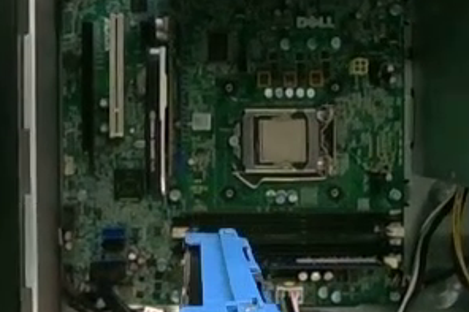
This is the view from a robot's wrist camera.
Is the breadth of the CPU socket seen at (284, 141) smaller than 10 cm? yes
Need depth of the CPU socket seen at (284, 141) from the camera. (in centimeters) It's 44.0 cm away.
